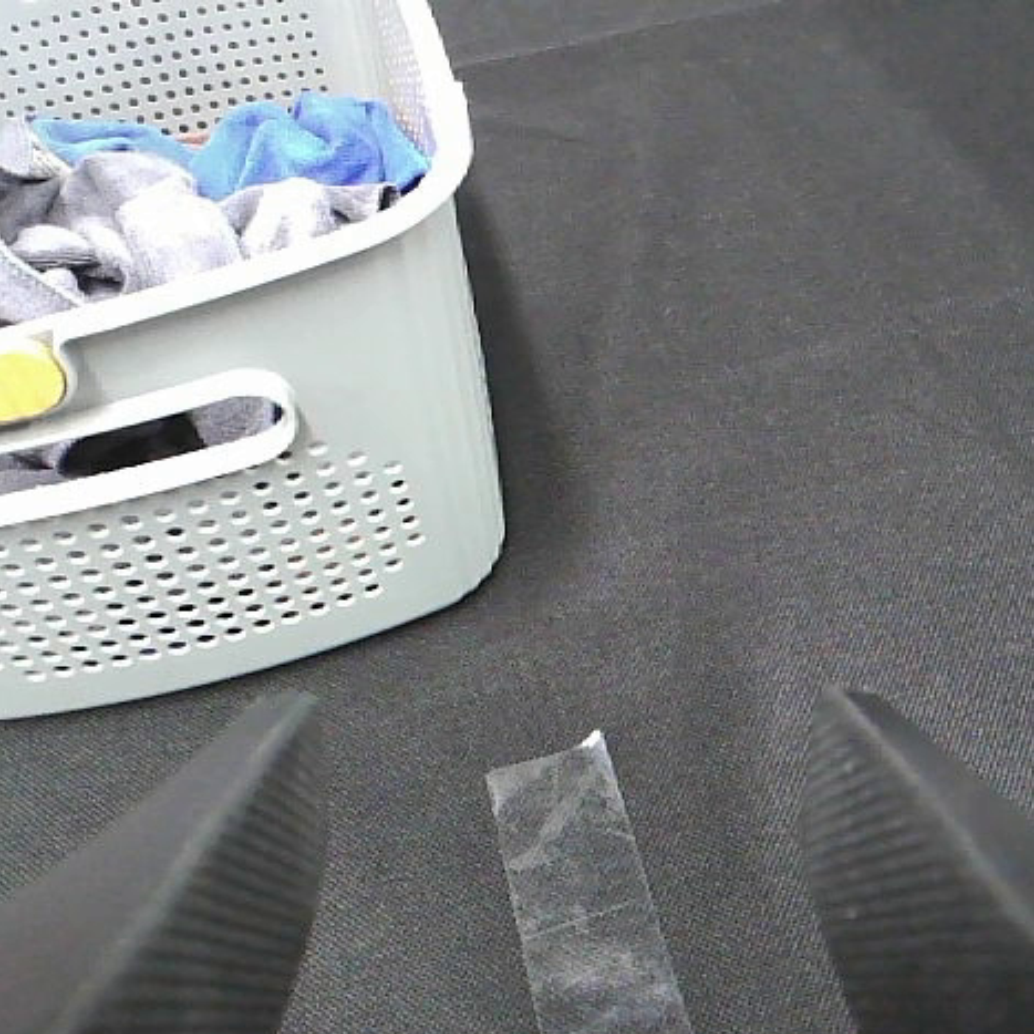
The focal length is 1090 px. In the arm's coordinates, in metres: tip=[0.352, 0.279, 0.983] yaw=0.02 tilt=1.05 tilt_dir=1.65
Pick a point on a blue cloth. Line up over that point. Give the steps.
Blue cloth: at (308, 140)
Going straight down, the gripper lands: below the picture
Offset right in the picture ≈ -0.126 m
Offset up in the picture ≈ 0.385 m
Picture right, in the arm's axes = (cos(yaw), sin(yaw)) = (cos(0.02), sin(0.02)) = (1.000, 0.020)
Picture up, in the arm's axes = (-sin(yaw), cos(yaw)) = (-0.020, 1.000)
Move = offset right × picture right + offset up × picture up = -0.126 × (1.000, 0.020) + 0.385 × (-0.020, 1.000) = (-0.134, 0.382) m
Goal = tip + move = (0.352, 0.279) + (-0.134, 0.382) = (0.218, 0.661) m
Length of the move = √((-0.134)² + 0.382²) = 0.405 m
Lined up to begin with (within 0.02 m)? 0.405 ≥ 0.02, so no
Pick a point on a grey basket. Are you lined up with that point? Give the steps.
Grey basket: at (300, 446)
Going straight down, the gripper lands: below the picture
Offset right in the picture ≈ -0.089 m
Offset up in the picture ≈ 0.169 m
Picture right, in the arm's axes = (cos(yaw), sin(yaw)) = (cos(0.02), sin(0.02)) = (1.000, 0.020)
Picture up, in the arm's axes = (-sin(yaw), cos(yaw)) = (-0.020, 1.000)
Move = offset right × picture right + offset up × picture up = -0.089 × (1.000, 0.020) + 0.169 × (-0.020, 1.000) = (-0.092, 0.167) m
Goal = tip + move = (0.352, 0.279) + (-0.092, 0.167) = (0.260, 0.446) m
Length of the move = √((-0.092)² + 0.167²) = 0.191 m
Lined up (within 0.02 m)? 0.191 ≥ 0.02, so no
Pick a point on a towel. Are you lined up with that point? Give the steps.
Towel: at (98, 222)
Going straight down, the gripper lands: below the picture
Offset right in the picture ≈ -0.192 m
Offset up in the picture ≈ 0.302 m
Picture right, in the arm's axes = (cos(yaw), sin(yaw)) = (cos(0.02), sin(0.02)) = (1.000, 0.020)
Picture up, in the arm's axes = (-sin(yaw), cos(yaw)) = (-0.020, 1.000)
Move = offset right × picture right + offset up × picture up = -0.192 × (1.000, 0.020) + 0.302 × (-0.020, 1.000) = (-0.198, 0.298) m
Goal = tip + move = (0.352, 0.279) + (-0.198, 0.298) = (0.154, 0.577) m
Length of the move = √((-0.198)² + 0.298²) = 0.358 m
Lined up (within 0.02 m)? 0.358 ≥ 0.02, so no
